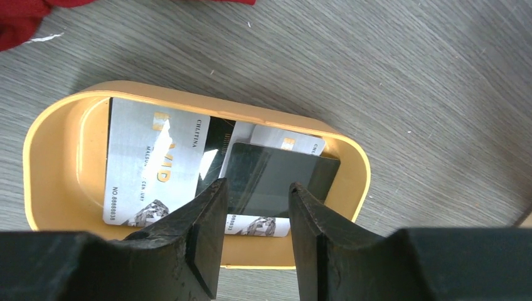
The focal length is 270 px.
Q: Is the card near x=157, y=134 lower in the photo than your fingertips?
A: no
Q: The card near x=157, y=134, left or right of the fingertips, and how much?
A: left: 5.8 cm
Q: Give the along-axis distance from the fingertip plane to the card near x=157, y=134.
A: approx. 2.9 cm
